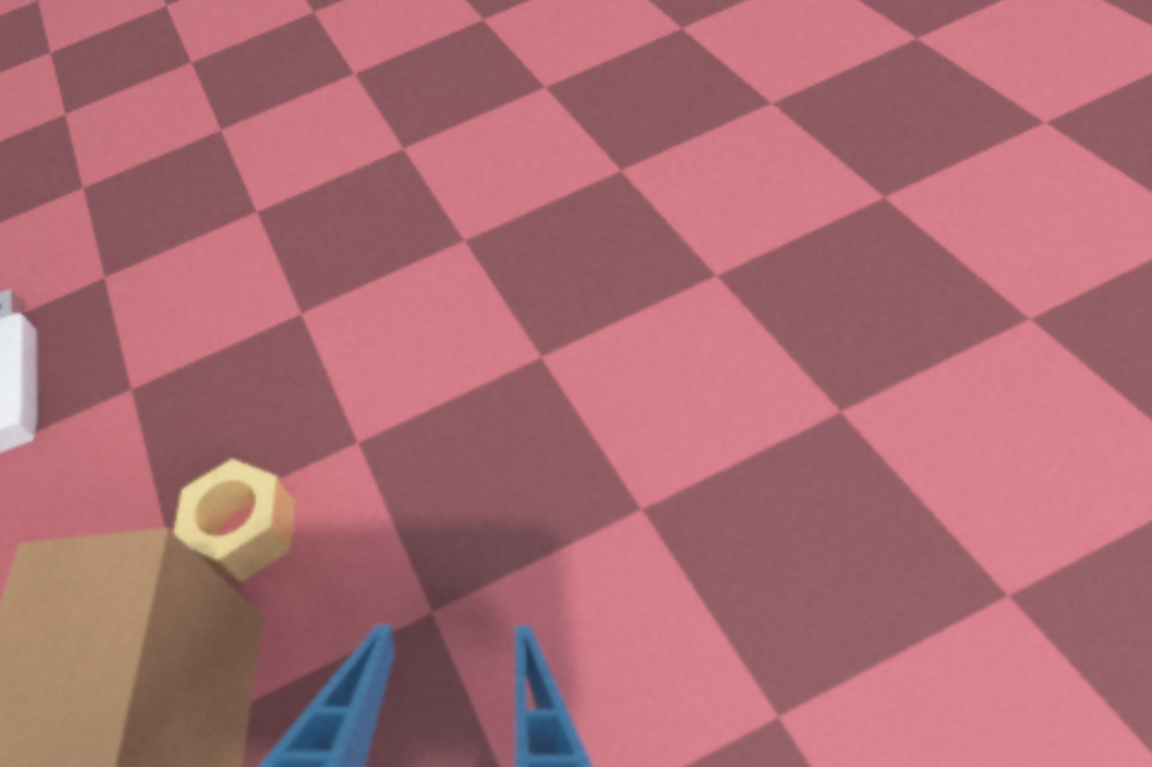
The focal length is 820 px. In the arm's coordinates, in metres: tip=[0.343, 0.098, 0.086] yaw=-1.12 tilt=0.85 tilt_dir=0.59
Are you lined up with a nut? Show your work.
Nut: at (221, 505)
Going straight down, the gripper lands at: (463, 657)
Error right in the picture ≈ -0.050 m
Error up in the picture ≈ 0.032 m
Picture right, in the arm's axes = (cos(yaw), sin(yaw)) = (cos(-1.12), sin(-1.12)) = (0.436, -0.900)
Picture up, in the arm's axes = (-sin(yaw), cos(yaw)) = (0.900, 0.436)
Move = error right × picture right + error up × picture up = -0.050 × (0.436, -0.900) + 0.032 × (0.900, 0.436) = (0.007, 0.059) m
Target = tip + move = (0.343, 0.098) + (0.007, 0.059) = (0.350, 0.157) m
Distance to move = √(0.007² + 0.059²) = 0.059 m
Lined up (within 0.02 m)? 0.059 ≥ 0.02, so no
